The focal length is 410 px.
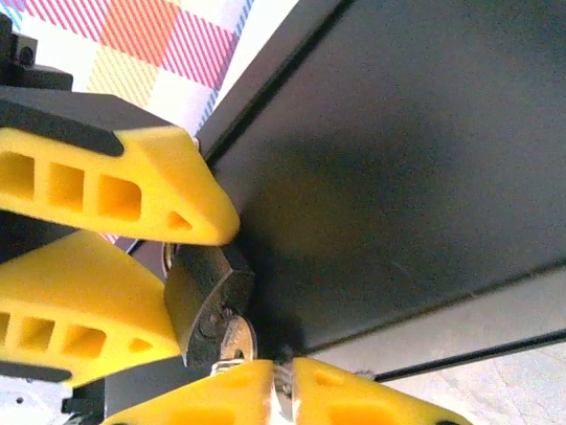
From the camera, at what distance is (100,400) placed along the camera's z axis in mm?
392

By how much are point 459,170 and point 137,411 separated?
6.5cm

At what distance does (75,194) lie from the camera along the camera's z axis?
0.100 meters

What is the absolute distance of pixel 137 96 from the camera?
1.988 ft

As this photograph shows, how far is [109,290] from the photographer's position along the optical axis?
0.391 feet

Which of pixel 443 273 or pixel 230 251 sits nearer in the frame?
pixel 443 273

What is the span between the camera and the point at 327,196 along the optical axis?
8.8 centimetres

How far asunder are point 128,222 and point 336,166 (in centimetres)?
5.2

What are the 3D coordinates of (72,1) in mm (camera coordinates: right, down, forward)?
(-267, -268, 519)

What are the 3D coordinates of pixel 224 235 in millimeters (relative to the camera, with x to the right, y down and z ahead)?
(-15, 6, 107)

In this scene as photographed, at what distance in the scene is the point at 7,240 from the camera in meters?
0.126

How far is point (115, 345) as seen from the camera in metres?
0.111

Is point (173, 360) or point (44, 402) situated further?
point (44, 402)

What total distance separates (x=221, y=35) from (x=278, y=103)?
57.3cm

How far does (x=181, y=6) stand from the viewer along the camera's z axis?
0.579 metres

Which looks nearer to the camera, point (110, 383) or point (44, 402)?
point (110, 383)

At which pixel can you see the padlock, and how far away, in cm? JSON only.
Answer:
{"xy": [205, 294], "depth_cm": 10.0}
